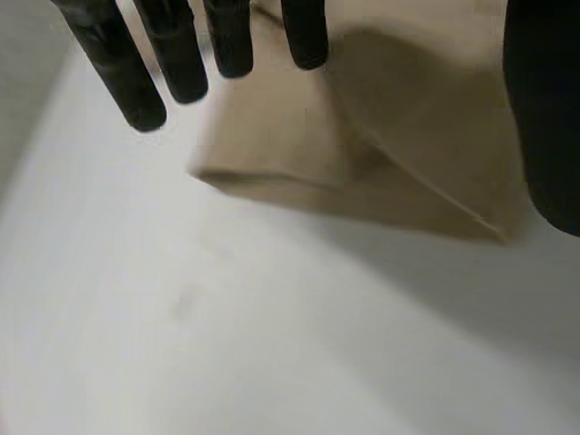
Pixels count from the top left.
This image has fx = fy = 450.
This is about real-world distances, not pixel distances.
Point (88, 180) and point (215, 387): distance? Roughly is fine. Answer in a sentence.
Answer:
The distance of point (88, 180) from point (215, 387) is about 336 millimeters.
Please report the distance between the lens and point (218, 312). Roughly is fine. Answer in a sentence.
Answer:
Point (218, 312) sits 289 millimeters from the camera.
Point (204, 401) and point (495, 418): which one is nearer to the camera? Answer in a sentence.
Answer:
Of the two, point (204, 401) and point (495, 418), the one nearest the camera is point (495, 418).
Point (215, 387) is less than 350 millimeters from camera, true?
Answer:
Yes.
